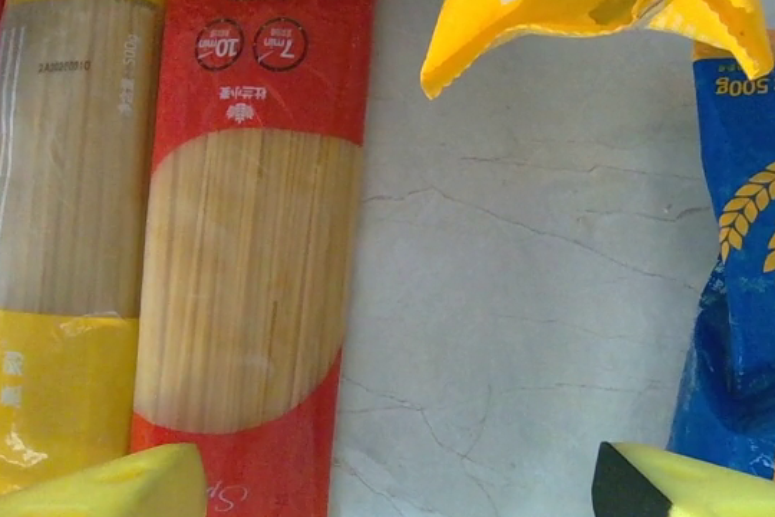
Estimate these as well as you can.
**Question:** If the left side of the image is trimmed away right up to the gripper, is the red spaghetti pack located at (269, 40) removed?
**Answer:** Yes.

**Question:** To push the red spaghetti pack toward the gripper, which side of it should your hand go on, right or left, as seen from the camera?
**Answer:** Left.

